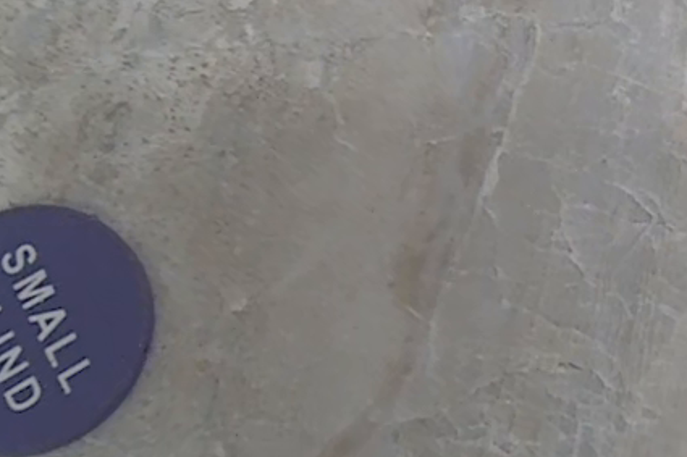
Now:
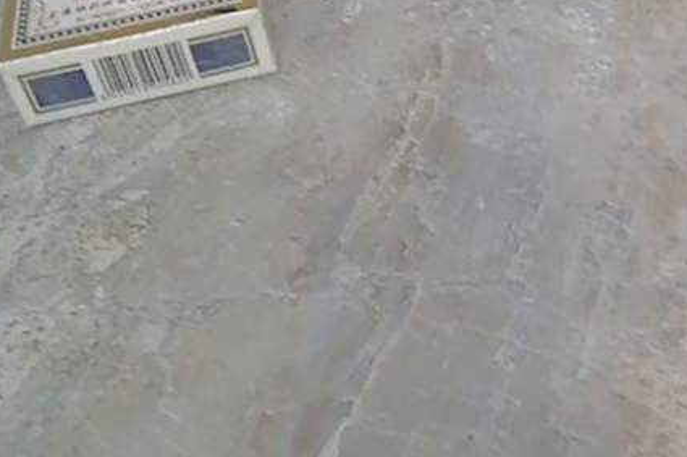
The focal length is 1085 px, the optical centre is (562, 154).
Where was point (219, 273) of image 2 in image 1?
[356, 12]
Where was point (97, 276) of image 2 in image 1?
[241, 13]
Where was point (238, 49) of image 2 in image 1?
out of view
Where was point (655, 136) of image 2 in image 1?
out of view
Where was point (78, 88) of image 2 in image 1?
out of view
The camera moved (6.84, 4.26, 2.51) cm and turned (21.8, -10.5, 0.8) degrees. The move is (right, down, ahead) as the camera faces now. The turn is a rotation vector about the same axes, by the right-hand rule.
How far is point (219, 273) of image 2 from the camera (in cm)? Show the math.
Match in image 1: (356, 12)
Lens distortion: small, but non-square pixels can throw off triangulation
Depth by eye ≈ 21.9 cm
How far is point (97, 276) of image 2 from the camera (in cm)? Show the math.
Match in image 1: (241, 13)
Lens distortion: small, but non-square pixels can throw off triangulation
Depth by eye ≈ 22.2 cm
